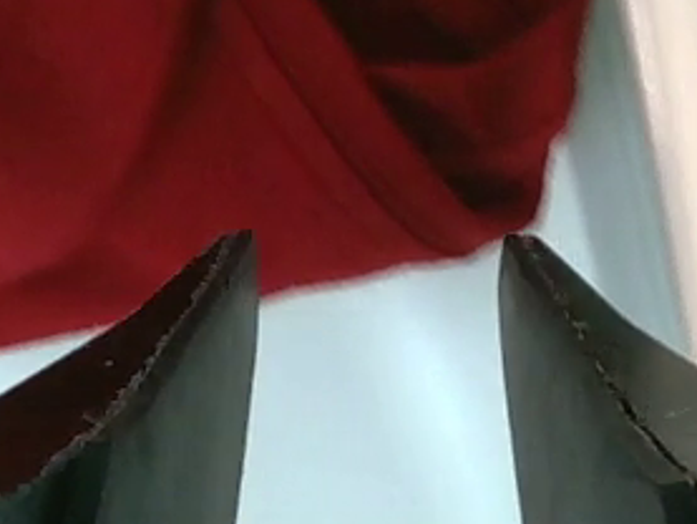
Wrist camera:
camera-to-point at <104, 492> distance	73 mm.
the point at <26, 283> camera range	198 mm.
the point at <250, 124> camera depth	184 mm.
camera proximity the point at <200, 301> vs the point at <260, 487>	The point at <200, 301>.
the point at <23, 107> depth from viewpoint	182 mm.
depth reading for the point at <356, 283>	203 mm.
